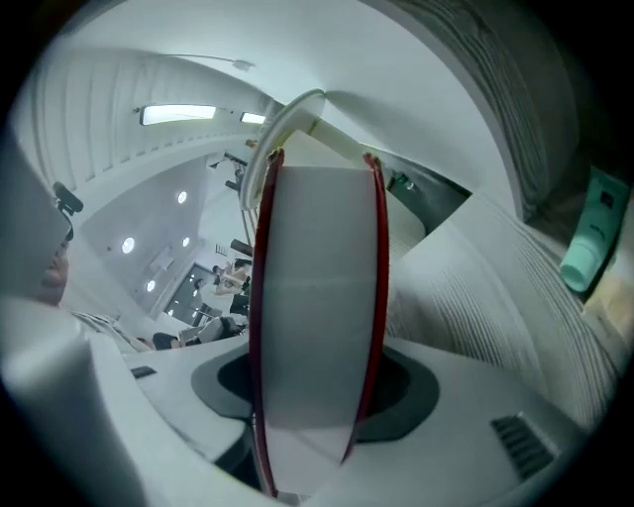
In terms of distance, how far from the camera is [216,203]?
145.38 inches

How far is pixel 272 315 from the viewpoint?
62mm

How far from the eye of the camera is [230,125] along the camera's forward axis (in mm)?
2140

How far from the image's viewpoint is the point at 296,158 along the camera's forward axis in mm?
413

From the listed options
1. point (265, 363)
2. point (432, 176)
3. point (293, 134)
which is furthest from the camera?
point (432, 176)

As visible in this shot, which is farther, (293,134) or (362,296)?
(293,134)

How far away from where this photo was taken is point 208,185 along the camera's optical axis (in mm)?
3588

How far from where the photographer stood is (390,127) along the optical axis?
0.490 meters

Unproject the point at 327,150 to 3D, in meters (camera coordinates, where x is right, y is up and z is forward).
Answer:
(0.033, 0.352, 0.454)

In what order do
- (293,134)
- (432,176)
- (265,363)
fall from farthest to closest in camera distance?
(432,176) → (293,134) → (265,363)

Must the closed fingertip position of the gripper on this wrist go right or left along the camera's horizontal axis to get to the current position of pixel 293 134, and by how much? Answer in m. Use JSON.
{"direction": "left", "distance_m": 0.072}

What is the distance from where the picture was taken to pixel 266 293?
6.3cm

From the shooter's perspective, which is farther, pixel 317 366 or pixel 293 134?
pixel 293 134

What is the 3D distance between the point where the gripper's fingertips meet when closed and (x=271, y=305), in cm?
5.4

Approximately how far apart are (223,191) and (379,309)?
4.836m

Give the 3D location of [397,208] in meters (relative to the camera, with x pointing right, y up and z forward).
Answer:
(0.358, 0.198, 0.610)

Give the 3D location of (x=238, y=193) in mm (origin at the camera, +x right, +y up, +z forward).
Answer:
(-2216, 1642, 3719)

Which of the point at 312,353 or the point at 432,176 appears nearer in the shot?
the point at 312,353

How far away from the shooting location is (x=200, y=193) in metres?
3.542

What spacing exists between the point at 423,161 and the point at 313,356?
879 millimetres

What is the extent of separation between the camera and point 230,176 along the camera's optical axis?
3.876 meters

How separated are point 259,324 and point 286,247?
3.8 cm

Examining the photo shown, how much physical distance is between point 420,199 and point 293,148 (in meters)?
0.743

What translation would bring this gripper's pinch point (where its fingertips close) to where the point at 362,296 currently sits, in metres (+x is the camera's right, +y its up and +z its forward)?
(0.027, 0.033, -0.041)

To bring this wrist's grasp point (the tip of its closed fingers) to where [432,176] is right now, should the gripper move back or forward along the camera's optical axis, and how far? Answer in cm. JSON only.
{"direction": "forward", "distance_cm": 53.7}

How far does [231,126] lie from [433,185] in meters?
3.518

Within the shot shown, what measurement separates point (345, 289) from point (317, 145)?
0.527 meters
